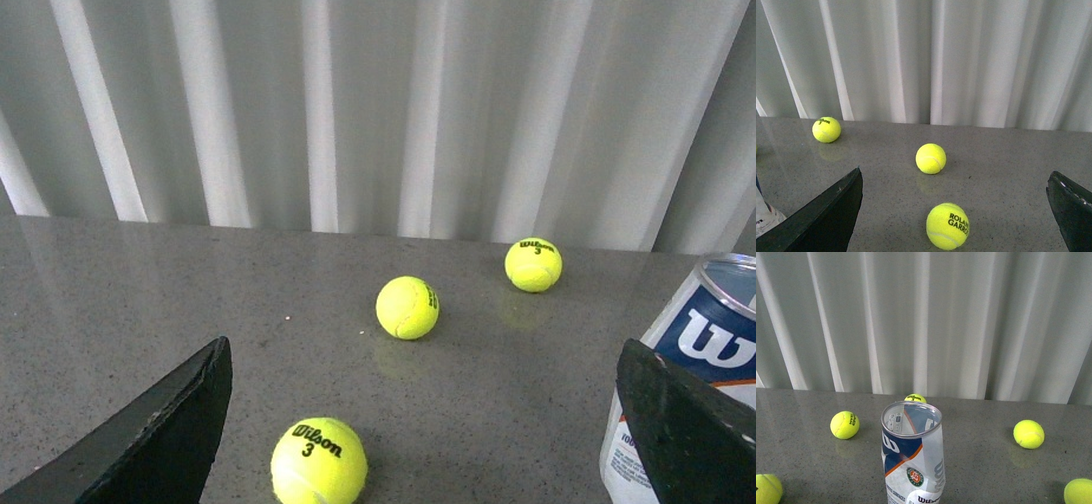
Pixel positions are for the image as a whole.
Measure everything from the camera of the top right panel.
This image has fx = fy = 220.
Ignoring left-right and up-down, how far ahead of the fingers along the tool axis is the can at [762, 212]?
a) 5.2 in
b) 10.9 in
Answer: a) 5.2 in
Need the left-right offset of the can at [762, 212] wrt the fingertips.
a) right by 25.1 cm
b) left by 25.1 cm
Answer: b) left by 25.1 cm
